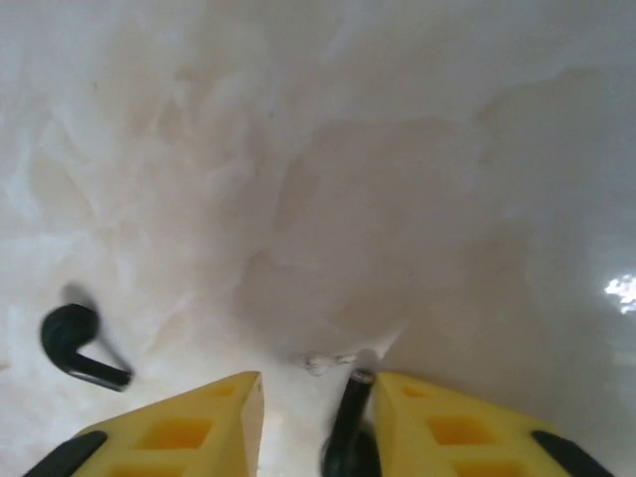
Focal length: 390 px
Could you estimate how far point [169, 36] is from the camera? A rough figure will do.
approximately 8 cm
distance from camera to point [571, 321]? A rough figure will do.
approximately 7 cm
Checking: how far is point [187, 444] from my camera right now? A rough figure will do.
approximately 7 cm
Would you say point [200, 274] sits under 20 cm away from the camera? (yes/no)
yes
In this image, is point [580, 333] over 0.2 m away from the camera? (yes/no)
no
